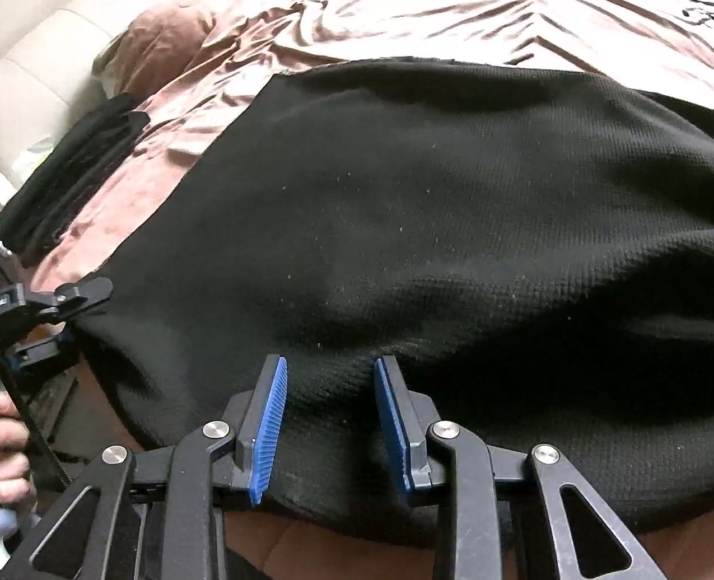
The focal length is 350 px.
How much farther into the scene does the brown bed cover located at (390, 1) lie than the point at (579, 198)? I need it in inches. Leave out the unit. 8
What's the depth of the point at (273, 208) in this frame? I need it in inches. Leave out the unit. 7
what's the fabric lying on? a bed with a pinkish-brown cover
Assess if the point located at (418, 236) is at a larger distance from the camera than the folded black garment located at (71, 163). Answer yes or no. no
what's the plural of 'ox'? oxen
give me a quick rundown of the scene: A large piece of black textured fabric is spread over a rumpled pinkish-brown cover, with a two-jaw gripper in front of it. A second gripper is at the left edge near the fabric's corner, with someone's fingers just below it. A dark folded cloth sits at the upper left, near a pale padded surface.
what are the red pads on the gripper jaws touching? The pads on the jaws are blue, not red, and they're just over the dark fabric without clearly gripping it.
